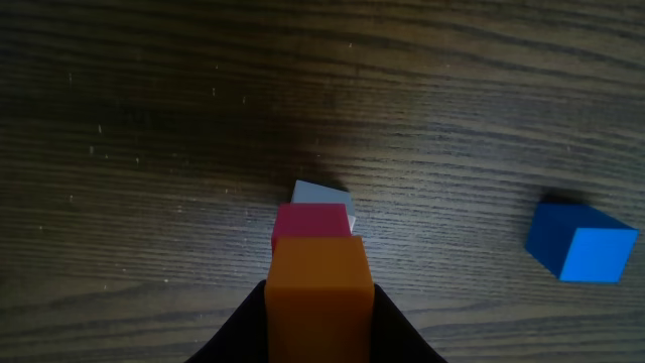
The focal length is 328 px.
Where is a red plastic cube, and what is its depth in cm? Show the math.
Pixel: (310, 219)
Edge pixels: (275, 228), (347, 213)
Apparent size = √((347 - 275)² + (228 - 213)²) = 74 px
Actual size ≈ 2.6 cm
Depth = focal length · actual size / apparent size = 328 · 2.6 / 74 = 11.5 cm
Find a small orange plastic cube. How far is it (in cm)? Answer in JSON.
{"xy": [317, 282], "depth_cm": 8.0}
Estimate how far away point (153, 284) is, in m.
0.170
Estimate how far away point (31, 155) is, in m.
0.147
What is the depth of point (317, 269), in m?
0.085
